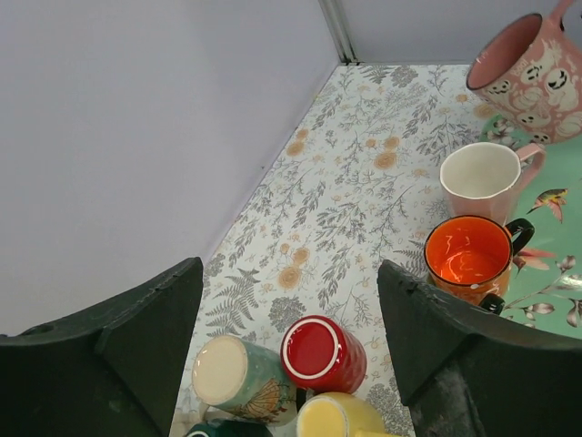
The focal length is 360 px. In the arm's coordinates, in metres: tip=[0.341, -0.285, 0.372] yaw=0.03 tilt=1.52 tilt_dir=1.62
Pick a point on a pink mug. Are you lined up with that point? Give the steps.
Pink mug: at (484, 179)
Spot straight below the gripper: (422, 407)
Gap right in the picture ≈ 0.137 m
Gap up in the picture ≈ 0.230 m
Picture right, in the arm's axes = (cos(yaw), sin(yaw)) = (cos(0.03), sin(0.03)) = (1.000, 0.030)
Picture up, in the arm's axes = (-sin(yaw), cos(yaw)) = (-0.030, 1.000)
Move = gap right × picture right + gap up × picture up = 0.137 × (1.000, 0.030) + 0.230 × (-0.030, 1.000) = (0.130, 0.234) m
New position = tip + move = (0.341, -0.285) + (0.130, 0.234) = (0.471, -0.051) m
Distance to move = √(0.130² + 0.234²) = 0.268 m
Lined up (within 0.02 m)? 0.268 ≥ 0.02, so no
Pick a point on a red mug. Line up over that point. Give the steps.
Red mug: at (322, 355)
Spot straight below the gripper: (422, 407)
Gap right in the picture ≈ -0.087 m
Gap up in the picture ≈ 0.047 m
Picture right, in the arm's axes = (cos(yaw), sin(yaw)) = (cos(0.03), sin(0.03)) = (1.000, 0.030)
Picture up, in the arm's axes = (-sin(yaw), cos(yaw)) = (-0.030, 1.000)
Move = gap right × picture right + gap up × picture up = -0.087 × (1.000, 0.030) + 0.047 × (-0.030, 1.000) = (-0.088, 0.044) m
New position = tip + move = (0.341, -0.285) + (-0.088, 0.044) = (0.253, -0.241) m
Distance to move = √((-0.088)² + 0.044²) = 0.098 m
Already lined up (within 0.02 m)? 0.098 ≥ 0.02, so no
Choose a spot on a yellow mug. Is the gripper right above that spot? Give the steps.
Yellow mug: at (330, 414)
Spot straight below the gripper: (422, 407)
Gap right in the picture ≈ -0.076 m
Gap up in the picture ≈ -0.016 m
Picture right, in the arm's axes = (cos(yaw), sin(yaw)) = (cos(0.03), sin(0.03)) = (1.000, 0.030)
Picture up, in the arm's axes = (-sin(yaw), cos(yaw)) = (-0.030, 1.000)
Move = gap right × picture right + gap up × picture up = -0.076 × (1.000, 0.030) + (-0.016) × (-0.030, 1.000) = (-0.076, -0.018) m
New position = tip + move = (0.341, -0.285) + (-0.076, -0.018) = (0.265, -0.303) m
Distance to move = √((-0.076)² + (-0.018)²) = 0.078 m
Lined up (within 0.02 m)? 0.078 ≥ 0.02, so no
